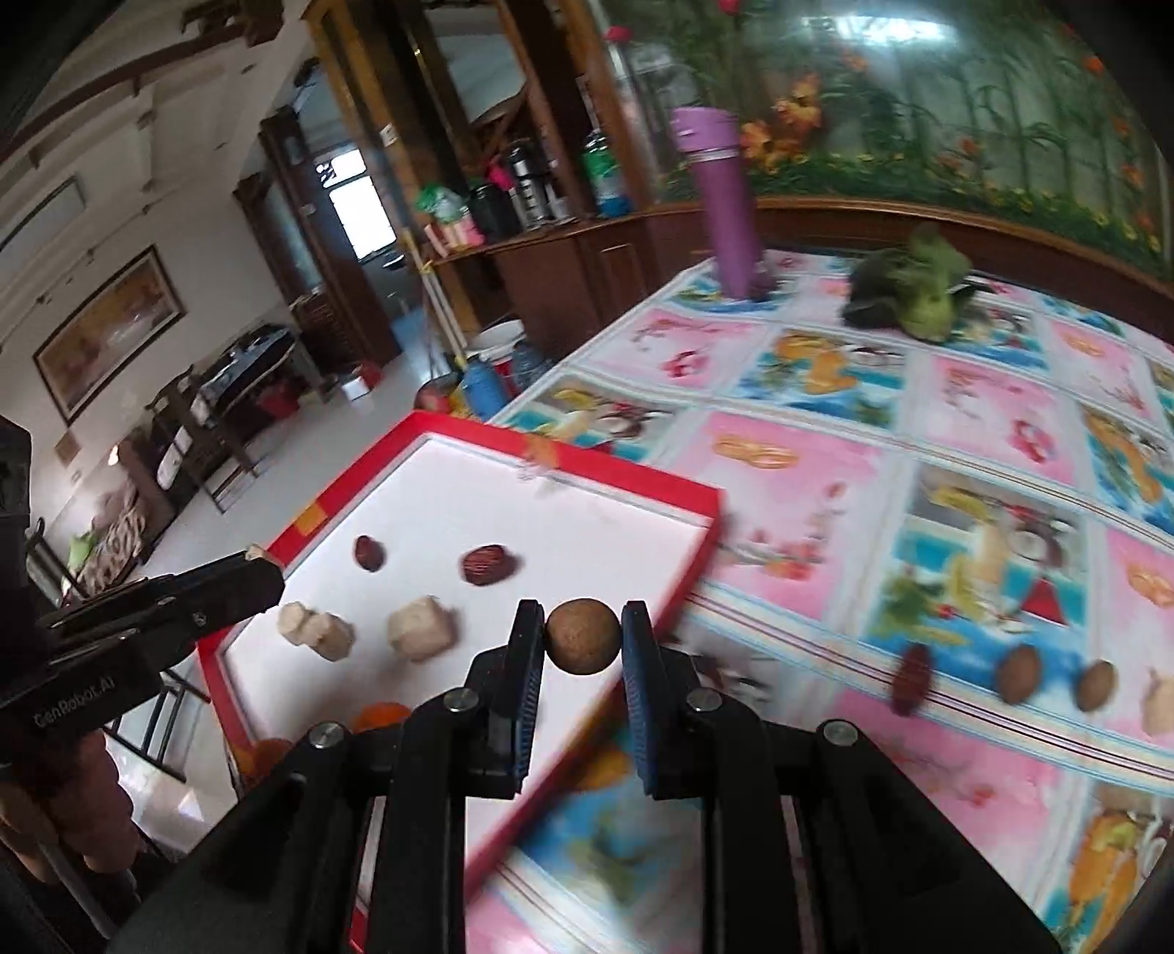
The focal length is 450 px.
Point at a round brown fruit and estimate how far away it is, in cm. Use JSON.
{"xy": [584, 635], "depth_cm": 10.8}
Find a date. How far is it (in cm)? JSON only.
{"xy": [912, 677], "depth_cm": 12.8}
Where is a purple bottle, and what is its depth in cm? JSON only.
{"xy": [723, 198], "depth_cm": 37.3}
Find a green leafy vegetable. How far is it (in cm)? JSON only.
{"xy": [918, 290], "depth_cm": 26.4}
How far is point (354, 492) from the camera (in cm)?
32.0
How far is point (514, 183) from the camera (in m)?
1.454
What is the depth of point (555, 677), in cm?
18.9
